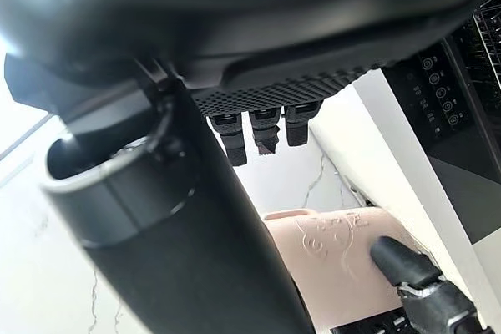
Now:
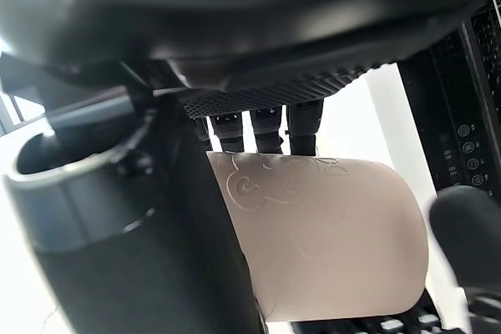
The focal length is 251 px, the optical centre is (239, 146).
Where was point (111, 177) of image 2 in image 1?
moved
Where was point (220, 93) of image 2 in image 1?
on the gripper
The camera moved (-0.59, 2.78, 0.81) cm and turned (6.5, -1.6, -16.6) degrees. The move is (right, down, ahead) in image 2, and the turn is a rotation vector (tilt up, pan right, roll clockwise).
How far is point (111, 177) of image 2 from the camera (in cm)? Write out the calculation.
In image 1: it moved, so can't triangulate
Depth by eye ≈ 5.0 cm
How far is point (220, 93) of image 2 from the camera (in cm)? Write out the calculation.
In image 1: it moves with the camera, so can't triangulate
Depth by eye ≈ 8.6 cm
